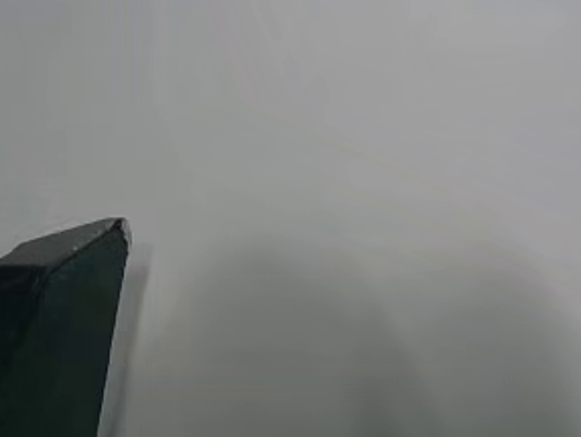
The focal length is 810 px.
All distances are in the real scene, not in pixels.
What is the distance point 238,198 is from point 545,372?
5.1 centimetres

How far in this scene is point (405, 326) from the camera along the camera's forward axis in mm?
106

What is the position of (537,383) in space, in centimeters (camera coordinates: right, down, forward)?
(3.1, 2.1, 9.9)

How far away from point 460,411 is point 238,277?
0.035m

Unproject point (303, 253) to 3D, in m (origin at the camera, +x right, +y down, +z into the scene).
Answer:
(0.002, 0.005, 0.115)

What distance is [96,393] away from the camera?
92mm

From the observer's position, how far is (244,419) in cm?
9.6

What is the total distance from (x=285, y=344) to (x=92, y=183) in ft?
0.139

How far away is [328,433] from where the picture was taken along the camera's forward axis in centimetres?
9.5

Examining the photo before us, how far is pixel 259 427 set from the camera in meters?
0.096

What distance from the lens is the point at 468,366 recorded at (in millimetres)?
101

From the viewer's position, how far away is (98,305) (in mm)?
94

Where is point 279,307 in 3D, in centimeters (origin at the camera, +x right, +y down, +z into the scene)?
(-0.2, 1.2, 10.8)

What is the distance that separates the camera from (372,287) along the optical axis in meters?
0.110

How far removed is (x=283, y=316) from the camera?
107 millimetres

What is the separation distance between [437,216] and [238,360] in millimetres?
38
